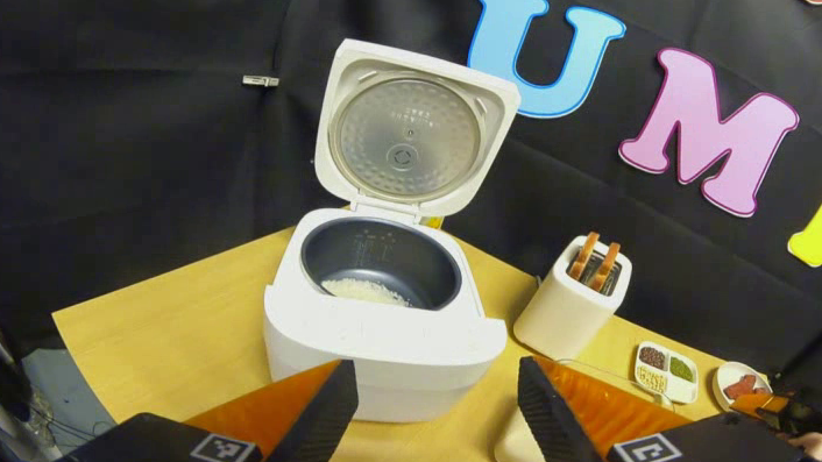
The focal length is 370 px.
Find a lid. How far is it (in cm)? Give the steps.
Position in the image: (417, 111)
Edges: (321, 113), (494, 157)
Span in the image = √((494 − 321)² + (157 − 113)²) = 179 px
True span ≈ 23.4 cm
Depth = focal length × true span / span in the image = 370 × 23.4 / 179 = 48.4 cm
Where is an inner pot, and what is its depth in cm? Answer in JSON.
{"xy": [355, 248], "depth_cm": 53.7}
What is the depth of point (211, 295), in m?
0.461
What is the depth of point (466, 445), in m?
0.355
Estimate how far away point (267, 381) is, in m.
0.368
